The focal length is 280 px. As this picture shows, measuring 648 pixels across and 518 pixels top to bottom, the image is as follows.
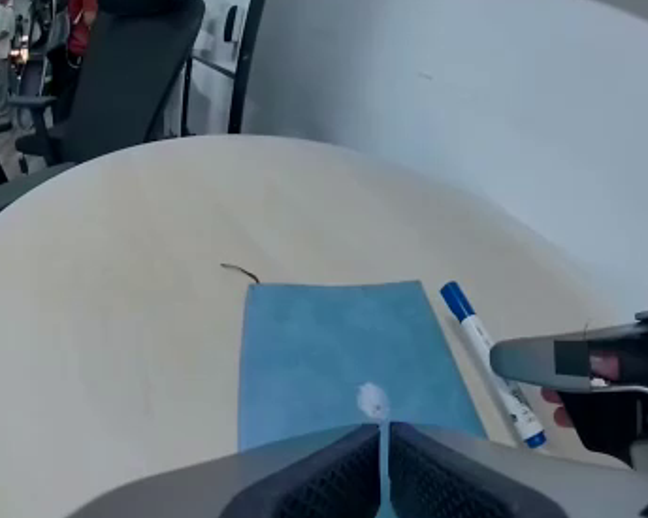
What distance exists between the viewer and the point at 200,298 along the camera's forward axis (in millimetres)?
225

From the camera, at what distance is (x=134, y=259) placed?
0.814 feet

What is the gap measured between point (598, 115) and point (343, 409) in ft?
2.70

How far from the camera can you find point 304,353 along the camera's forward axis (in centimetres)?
19.3

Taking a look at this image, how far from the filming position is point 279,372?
7.04 inches

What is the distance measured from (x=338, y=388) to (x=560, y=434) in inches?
7.69

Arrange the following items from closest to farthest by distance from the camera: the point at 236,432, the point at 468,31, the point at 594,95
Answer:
the point at 236,432 → the point at 594,95 → the point at 468,31

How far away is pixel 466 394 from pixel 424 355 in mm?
45

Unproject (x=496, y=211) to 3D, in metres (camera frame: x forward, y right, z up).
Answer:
(0.656, 0.445, 0.134)

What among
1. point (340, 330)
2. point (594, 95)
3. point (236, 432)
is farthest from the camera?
point (594, 95)

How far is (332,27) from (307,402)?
145.8cm

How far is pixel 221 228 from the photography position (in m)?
0.31

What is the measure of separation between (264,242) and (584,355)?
29.1 centimetres

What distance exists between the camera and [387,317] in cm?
23.3

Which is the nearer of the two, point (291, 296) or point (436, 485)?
point (436, 485)

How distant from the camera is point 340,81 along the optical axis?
113.1 cm

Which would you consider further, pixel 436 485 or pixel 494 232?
pixel 494 232

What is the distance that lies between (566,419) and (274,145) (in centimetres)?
67.2

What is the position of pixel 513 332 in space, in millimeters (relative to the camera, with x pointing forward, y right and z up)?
(262, 207, -80)

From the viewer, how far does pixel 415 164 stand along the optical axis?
3.006 feet

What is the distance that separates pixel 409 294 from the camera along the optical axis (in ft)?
0.88

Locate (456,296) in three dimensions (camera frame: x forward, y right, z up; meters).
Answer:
(0.228, 0.115, -0.032)

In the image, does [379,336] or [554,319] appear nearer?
[379,336]
